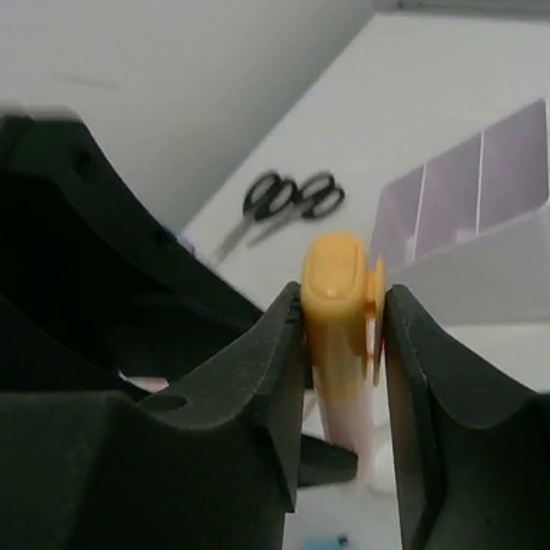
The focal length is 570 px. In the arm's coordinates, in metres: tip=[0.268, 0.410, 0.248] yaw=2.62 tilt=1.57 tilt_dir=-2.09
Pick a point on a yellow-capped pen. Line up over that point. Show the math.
Yellow-capped pen: at (341, 292)
Where the gripper would land: (518, 524)
Gap right in the image ≈ 0.008 m (measured in the arm's xy plane; from this camera angle, the point appears left of the landing spot)
Gap up in the image ≈ -0.014 m (measured in the arm's xy plane; from this camera angle, the point appears above the landing spot)
Image right, in the arm's axes = (cos(yaw), sin(yaw)) = (cos(2.62), sin(2.62)) = (-0.867, 0.498)
Image up, in the arm's axes = (-sin(yaw), cos(yaw)) = (-0.498, -0.867)
Move = gap right * image right + gap up * image up = 0.008 * (-0.867, 0.498) + (-0.014) * (-0.498, -0.867) = (0.000, 0.016) m
Goal = tip + move = (0.268, 0.410) + (0.000, 0.016) = (0.268, 0.426) m
Length of the move = sqrt(0.000^2 + 0.016^2) = 0.016 m
Lined up before the move (within 0.02 m)? 0.016 < 0.02, so yes
